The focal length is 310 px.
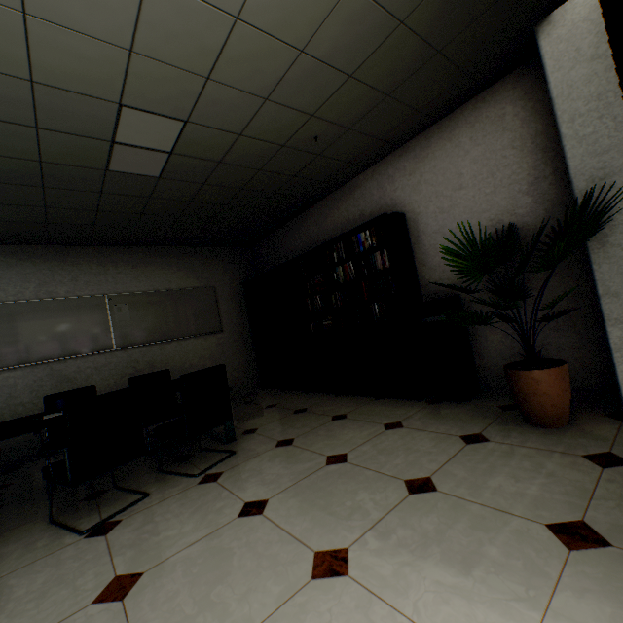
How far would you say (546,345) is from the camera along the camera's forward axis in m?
2.91

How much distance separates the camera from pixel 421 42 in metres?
2.33

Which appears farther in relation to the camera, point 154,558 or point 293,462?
point 293,462

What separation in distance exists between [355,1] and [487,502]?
9.88ft

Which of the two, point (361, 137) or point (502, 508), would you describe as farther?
point (361, 137)

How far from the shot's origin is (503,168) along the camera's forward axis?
2998 mm

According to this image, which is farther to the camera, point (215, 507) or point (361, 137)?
point (361, 137)

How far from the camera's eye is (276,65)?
229 centimetres

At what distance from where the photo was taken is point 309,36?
6.91 feet

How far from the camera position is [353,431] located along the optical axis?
118 inches

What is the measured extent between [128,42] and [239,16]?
2.30 ft

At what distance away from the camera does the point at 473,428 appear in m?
2.54

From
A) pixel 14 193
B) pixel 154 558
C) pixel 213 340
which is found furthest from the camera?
pixel 213 340

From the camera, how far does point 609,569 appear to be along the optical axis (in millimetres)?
1139

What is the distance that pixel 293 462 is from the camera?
2.57m

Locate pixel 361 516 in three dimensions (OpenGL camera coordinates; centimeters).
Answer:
(28, -113, -171)

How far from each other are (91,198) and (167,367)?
2925 mm

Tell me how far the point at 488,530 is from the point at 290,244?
16.4 ft

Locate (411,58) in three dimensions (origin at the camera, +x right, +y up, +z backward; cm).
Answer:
(79, 200, -247)

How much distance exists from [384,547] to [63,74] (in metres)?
3.35

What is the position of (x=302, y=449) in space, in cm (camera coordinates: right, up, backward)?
(-8, -125, -282)

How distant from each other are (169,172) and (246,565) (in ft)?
11.6

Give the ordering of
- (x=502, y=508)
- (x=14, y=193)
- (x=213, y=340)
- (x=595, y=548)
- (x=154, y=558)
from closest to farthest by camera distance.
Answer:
(x=595, y=548) < (x=502, y=508) < (x=154, y=558) < (x=14, y=193) < (x=213, y=340)
